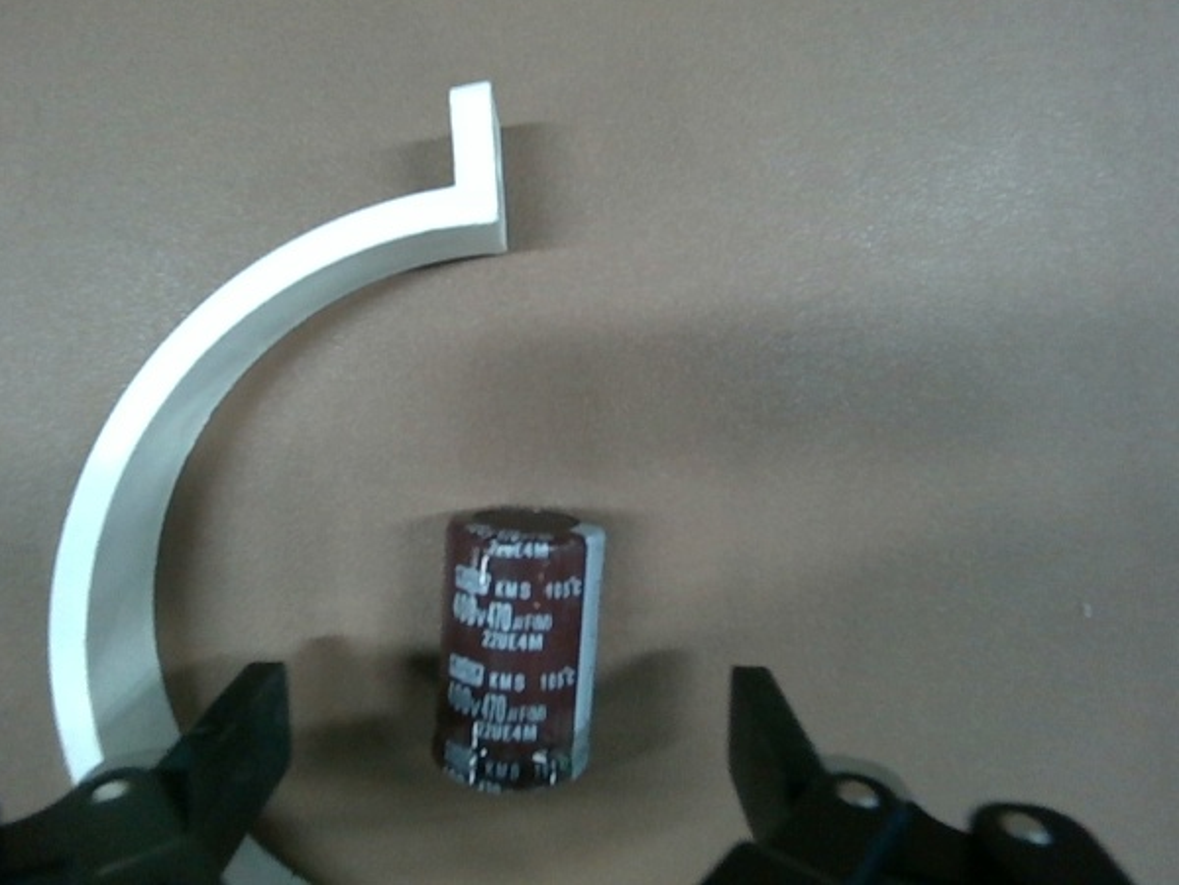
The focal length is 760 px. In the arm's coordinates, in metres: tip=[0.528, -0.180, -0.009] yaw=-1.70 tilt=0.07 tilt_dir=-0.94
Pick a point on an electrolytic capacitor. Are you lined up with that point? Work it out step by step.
Electrolytic capacitor: pixel (523, 649)
Where the gripper would land: (508, 709)
Error right in the picture ≈ 0.004 m
Error up in the picture ≈ 0.023 m
Picture right, in the arm's axes = (cos(yaw), sin(yaw)) = (cos(-1.70), sin(-1.70)) = (-0.129, -0.992)
Picture up, in the arm's axes = (-sin(yaw), cos(yaw)) = (0.992, -0.129)
Move = error right × picture right + error up × picture up = 0.004 × (-0.129, -0.992) + 0.023 × (0.992, -0.129) = (0.022, -0.007) m
Target = tip + move = (0.528, -0.180) + (0.022, -0.007) = (0.550, -0.187) m
Length of the move = √(0.022² + (-0.007)²) = 0.023 m
Lined up (within 0.02 m)? 0.023 ≥ 0.02, so no
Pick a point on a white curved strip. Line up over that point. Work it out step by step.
White curved strip: pixel (175, 433)
Where the gripper would land: (508, 709)
Error right in the picture ≈ -0.060 m
Error up in the picture ≈ 0.062 m
Picture right, in the arm's axes = (cos(yaw), sin(yaw)) = (cos(-1.70), sin(-1.70)) = (-0.129, -0.992)
Picture up, in the arm's axes = (-sin(yaw), cos(yaw)) = (0.992, -0.129)
Move = error right × picture right + error up × picture up = -0.060 × (-0.129, -0.992) + 0.062 × (0.992, -0.129) = (0.069, 0.052) m
Target = tip + move = (0.528, -0.180) + (0.069, 0.052) = (0.597, -0.128) m
Length of the move = √(0.069² + 0.052²) = 0.086 m
Lined up already (within 0.02 m)? 0.086 ≥ 0.02, so no
